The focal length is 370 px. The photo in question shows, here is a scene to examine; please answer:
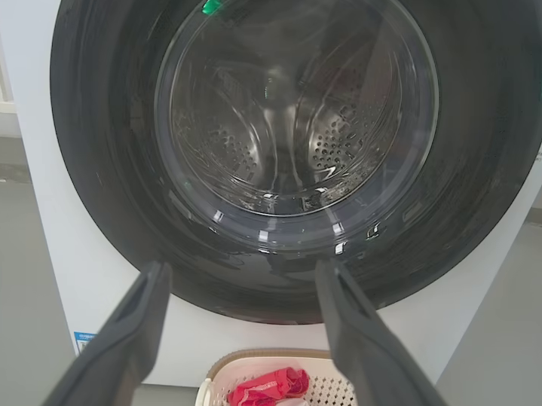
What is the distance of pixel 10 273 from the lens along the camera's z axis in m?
0.74

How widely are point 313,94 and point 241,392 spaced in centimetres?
41.7

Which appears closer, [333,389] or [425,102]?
[425,102]

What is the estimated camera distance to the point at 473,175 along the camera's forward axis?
0.42 meters

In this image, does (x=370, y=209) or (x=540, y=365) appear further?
(x=540, y=365)

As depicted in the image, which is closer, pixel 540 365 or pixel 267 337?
pixel 267 337

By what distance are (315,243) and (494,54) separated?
0.27 m

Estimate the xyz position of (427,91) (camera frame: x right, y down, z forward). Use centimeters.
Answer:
(16.5, -11.7, 40.6)

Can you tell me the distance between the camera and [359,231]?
47.8 cm

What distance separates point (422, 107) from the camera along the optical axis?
416 mm

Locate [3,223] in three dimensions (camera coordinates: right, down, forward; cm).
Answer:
(-69.5, 5.0, 88.9)

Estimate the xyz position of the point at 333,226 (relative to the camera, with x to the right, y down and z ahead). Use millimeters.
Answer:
(81, 31, 481)

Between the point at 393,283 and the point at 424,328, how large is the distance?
11.5 cm

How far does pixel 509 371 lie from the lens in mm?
760

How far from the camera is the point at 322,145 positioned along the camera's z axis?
0.46 m

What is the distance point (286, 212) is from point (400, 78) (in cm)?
19.8

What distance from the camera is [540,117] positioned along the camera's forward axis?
37.5 centimetres

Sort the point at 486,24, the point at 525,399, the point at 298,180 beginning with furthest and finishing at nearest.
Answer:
the point at 525,399, the point at 298,180, the point at 486,24

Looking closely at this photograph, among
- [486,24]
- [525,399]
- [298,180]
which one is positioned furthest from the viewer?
[525,399]

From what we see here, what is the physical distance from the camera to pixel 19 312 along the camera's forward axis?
65.3 centimetres

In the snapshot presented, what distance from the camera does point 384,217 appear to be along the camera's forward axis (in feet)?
1.54

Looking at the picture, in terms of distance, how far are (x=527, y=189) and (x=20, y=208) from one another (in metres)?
1.12

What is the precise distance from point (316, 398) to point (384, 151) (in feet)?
1.28
